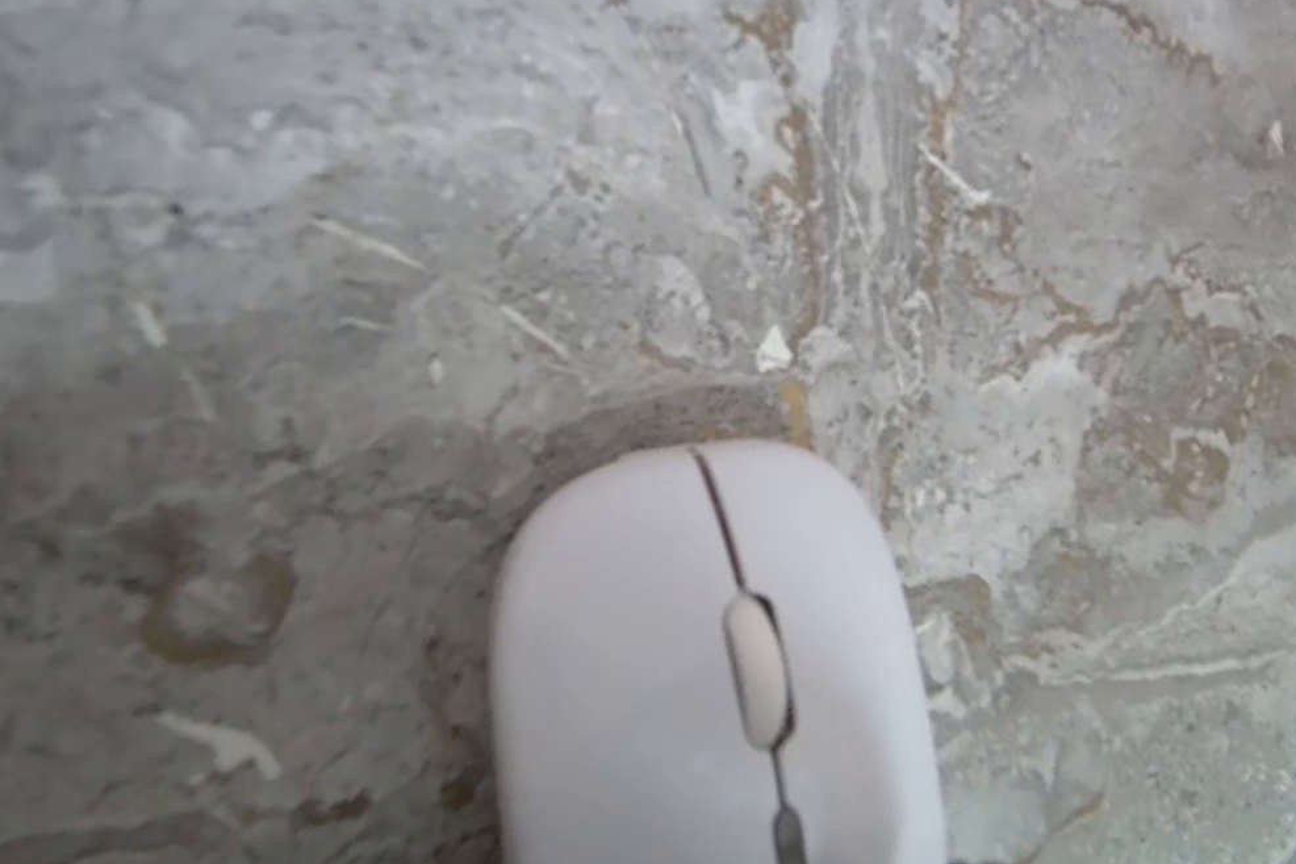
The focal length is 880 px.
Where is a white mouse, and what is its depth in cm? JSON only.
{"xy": [710, 687], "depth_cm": 9.3}
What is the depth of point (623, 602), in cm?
9.5
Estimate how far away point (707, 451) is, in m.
0.105
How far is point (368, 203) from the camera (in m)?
0.097
